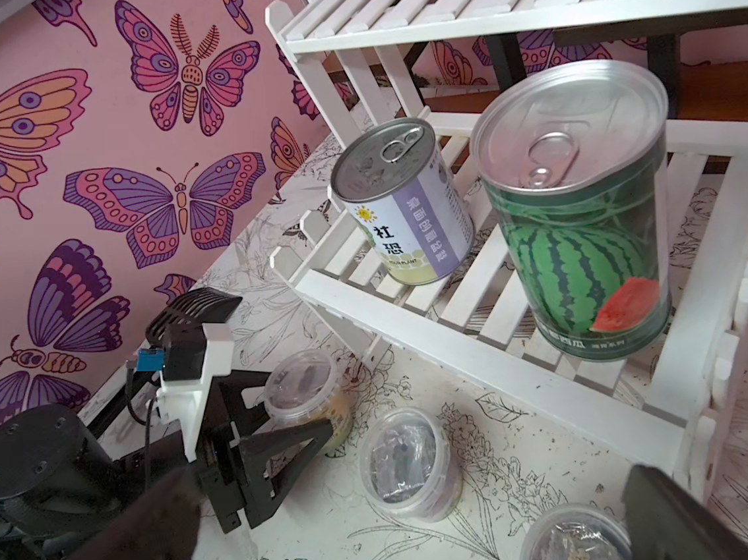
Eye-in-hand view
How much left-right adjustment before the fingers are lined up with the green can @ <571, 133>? 0.061 metres to the right
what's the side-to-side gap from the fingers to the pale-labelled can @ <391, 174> 0.016 metres to the left
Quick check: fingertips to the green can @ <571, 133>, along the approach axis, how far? roughly 0.112 metres
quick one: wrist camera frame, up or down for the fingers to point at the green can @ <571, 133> up
